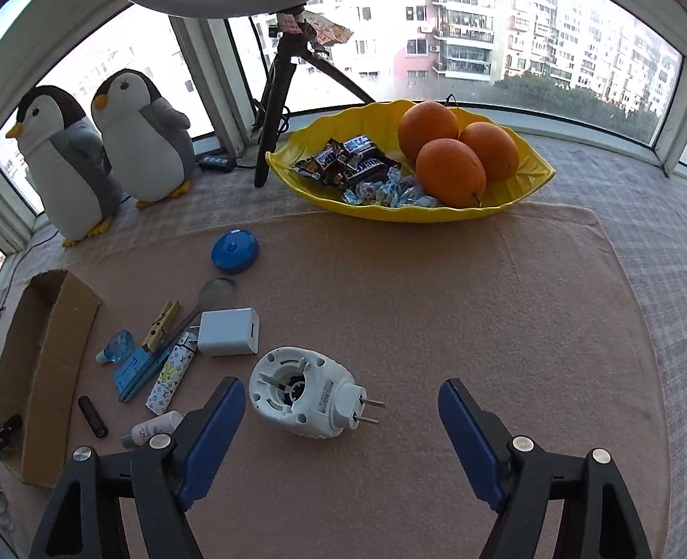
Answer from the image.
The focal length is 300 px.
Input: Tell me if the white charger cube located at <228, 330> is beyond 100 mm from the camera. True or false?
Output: true
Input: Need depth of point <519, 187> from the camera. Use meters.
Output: 0.272 m
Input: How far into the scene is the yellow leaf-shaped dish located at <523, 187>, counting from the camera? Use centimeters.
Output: 26.8 cm
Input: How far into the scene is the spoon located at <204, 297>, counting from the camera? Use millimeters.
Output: 265 mm
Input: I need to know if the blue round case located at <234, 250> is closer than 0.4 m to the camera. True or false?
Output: true
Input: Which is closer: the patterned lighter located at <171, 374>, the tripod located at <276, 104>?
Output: the patterned lighter
